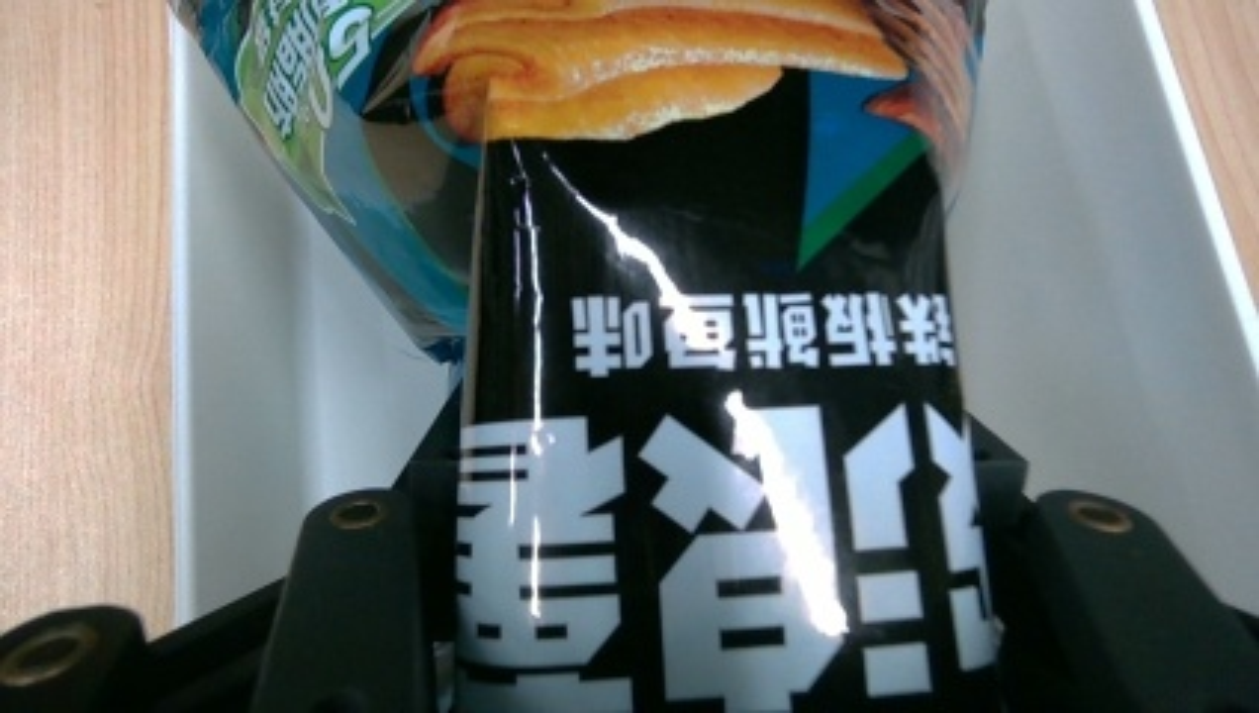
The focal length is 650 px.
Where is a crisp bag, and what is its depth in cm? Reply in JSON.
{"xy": [723, 542], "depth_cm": 6.2}
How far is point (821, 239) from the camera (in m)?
0.07
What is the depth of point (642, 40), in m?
0.07
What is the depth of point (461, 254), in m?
0.09
